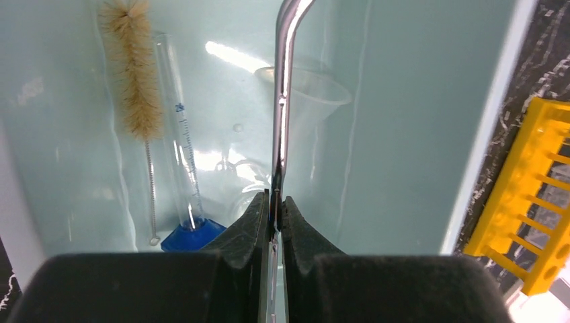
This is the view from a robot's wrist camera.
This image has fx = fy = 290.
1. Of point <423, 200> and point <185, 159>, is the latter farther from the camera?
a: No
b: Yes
b
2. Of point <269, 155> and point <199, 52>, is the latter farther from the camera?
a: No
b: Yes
a
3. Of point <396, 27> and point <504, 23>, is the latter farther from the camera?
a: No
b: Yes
a
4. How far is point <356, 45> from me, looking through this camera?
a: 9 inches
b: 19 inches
a
